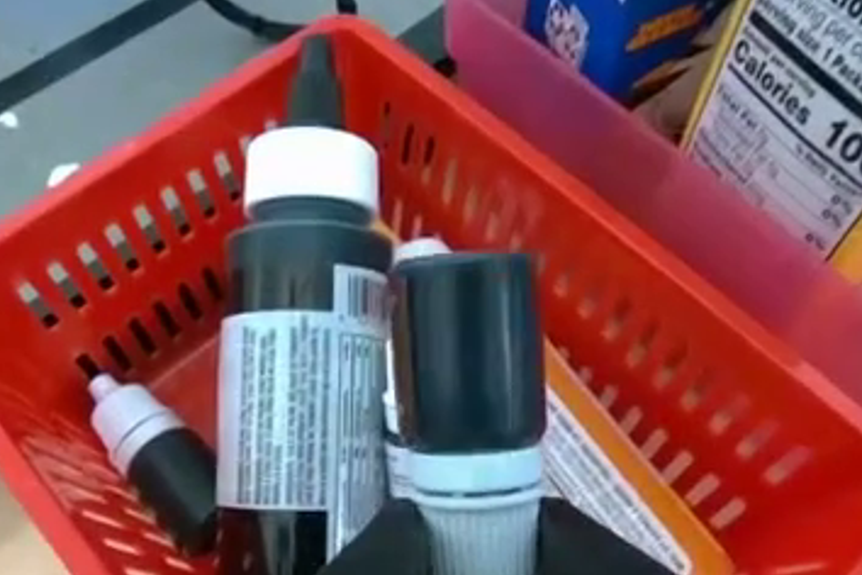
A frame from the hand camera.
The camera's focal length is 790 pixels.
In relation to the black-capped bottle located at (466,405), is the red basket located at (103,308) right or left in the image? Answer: left
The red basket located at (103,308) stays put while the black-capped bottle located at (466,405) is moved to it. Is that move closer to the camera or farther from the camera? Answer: farther
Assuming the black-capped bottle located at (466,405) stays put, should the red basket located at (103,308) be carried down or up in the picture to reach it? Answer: down
